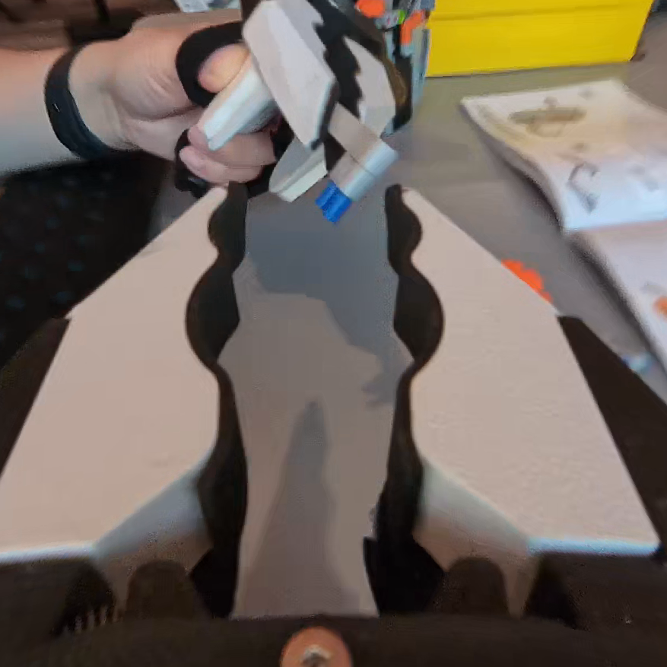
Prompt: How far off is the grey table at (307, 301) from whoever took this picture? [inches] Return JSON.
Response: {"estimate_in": 11.9}

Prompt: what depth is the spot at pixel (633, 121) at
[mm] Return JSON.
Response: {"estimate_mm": 397}

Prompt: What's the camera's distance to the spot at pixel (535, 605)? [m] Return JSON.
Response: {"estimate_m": 0.070}

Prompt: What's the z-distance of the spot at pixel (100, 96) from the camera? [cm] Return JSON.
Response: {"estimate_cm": 29.5}

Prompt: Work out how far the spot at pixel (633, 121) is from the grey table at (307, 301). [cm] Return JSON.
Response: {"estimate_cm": 26.7}

